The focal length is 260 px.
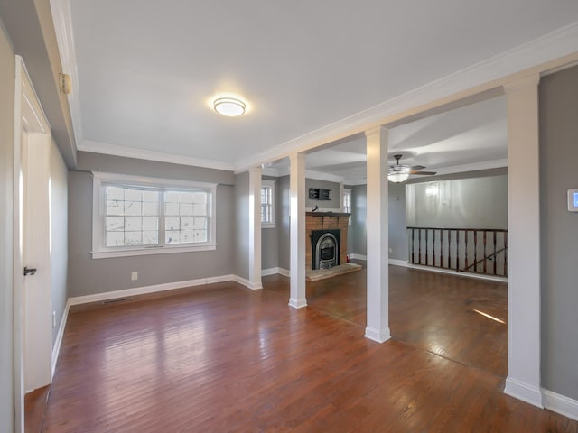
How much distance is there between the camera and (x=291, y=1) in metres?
1.44

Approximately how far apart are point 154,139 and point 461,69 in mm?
3801

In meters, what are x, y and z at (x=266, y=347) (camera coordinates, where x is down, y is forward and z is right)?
(1.37, 2.71, -0.23)

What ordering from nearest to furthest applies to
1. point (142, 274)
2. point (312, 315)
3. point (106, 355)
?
point (106, 355) < point (312, 315) < point (142, 274)

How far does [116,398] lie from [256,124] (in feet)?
9.69

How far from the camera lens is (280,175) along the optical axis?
251 inches

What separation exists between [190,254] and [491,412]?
4.66m

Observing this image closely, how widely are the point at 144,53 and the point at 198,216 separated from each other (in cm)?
360

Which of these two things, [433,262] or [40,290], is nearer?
[40,290]

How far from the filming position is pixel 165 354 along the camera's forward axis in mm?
2566

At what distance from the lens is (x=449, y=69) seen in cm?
205

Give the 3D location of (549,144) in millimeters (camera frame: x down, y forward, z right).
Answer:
(-497, 1796, 1802)

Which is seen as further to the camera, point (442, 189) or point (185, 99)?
point (442, 189)

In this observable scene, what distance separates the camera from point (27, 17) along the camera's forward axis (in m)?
1.09

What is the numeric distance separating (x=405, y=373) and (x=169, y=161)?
4.66m

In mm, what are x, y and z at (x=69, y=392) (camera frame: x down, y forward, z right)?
(1367, 2010, -1695)

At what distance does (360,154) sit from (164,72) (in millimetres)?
3685

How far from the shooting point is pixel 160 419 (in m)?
1.74

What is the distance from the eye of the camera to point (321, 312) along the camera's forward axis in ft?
12.1

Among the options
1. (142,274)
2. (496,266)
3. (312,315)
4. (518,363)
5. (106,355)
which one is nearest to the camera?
(518,363)

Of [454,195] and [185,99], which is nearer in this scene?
[185,99]

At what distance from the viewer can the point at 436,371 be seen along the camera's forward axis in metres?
2.29

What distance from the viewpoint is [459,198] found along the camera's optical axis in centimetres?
620
